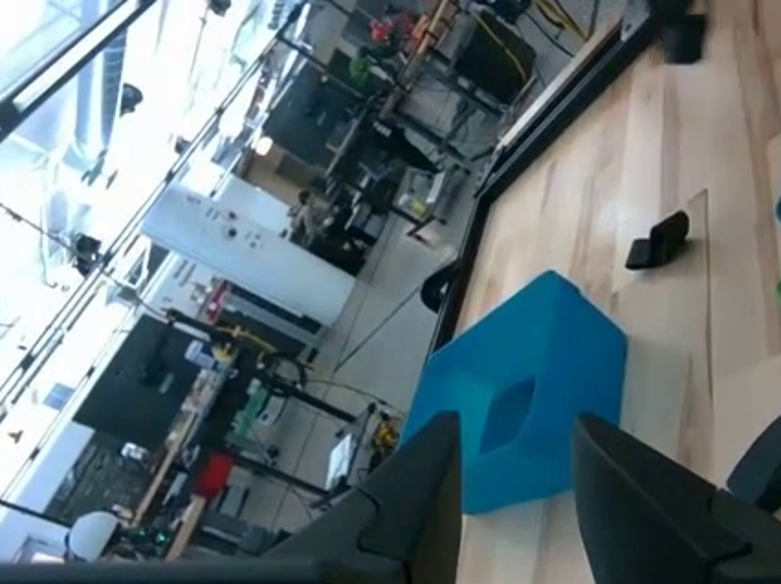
To grab the blue bin seen at (565, 345), do I steer left or right?
right
Where along the depth axis is the blue bin seen at (565, 345), counting from the camera?
35.0 cm
